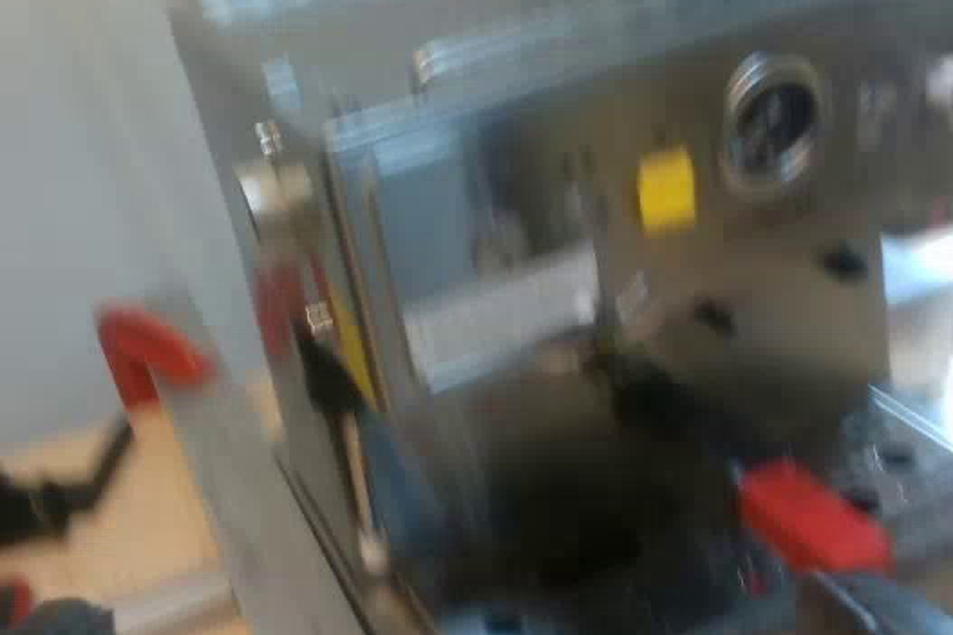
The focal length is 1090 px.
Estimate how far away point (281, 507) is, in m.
0.623
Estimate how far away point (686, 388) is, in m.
0.568
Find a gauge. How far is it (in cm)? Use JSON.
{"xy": [773, 125], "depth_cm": 36.7}
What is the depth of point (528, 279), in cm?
35.7
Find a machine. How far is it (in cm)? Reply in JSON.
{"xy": [568, 283], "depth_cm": 36.3}
